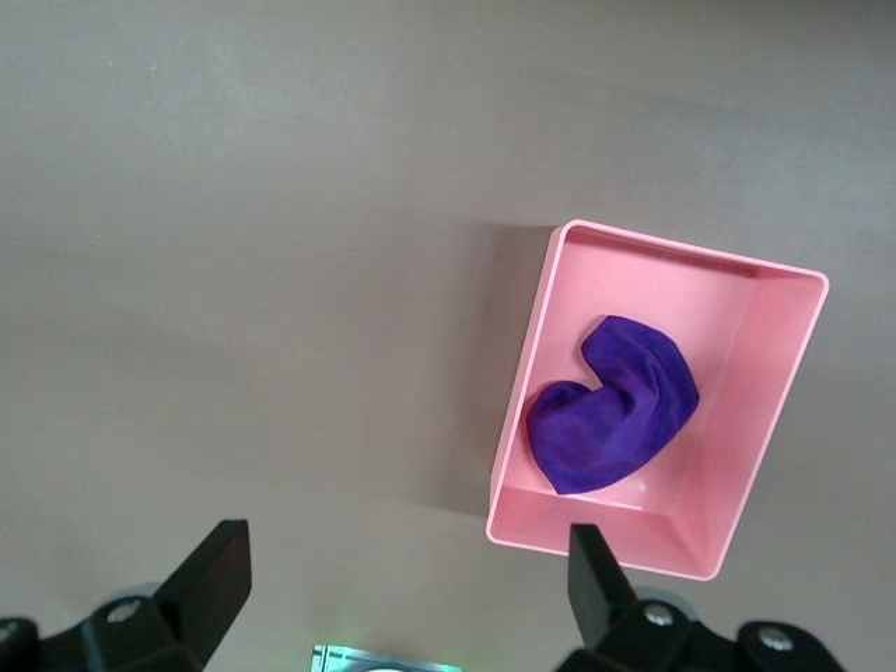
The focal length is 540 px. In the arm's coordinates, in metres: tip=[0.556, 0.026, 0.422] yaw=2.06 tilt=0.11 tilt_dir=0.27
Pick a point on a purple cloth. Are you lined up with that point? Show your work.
Purple cloth: at (595, 437)
Where the gripper would land: (447, 304)
Error right in the picture ~ 0.154 m
Error up in the picture ~ -0.132 m
Picture right, in the arm's axes = (cos(yaw), sin(yaw)) = (cos(2.06), sin(2.06)) = (-0.470, 0.883)
Picture up, in the arm's axes = (-sin(yaw), cos(yaw)) = (-0.883, -0.470)
Move = error right * picture right + error up * picture up = 0.154 * (-0.470, 0.883) + (-0.132) * (-0.883, -0.470) = (0.044, 0.198) m
Target = tip + move = (0.556, 0.026) + (0.044, 0.198) = (0.600, 0.224) m
Distance to move = sqrt(0.044**2 + 0.198**2) = 0.203 m
Lined up (within 0.02 m)? 0.203 >= 0.02, so no
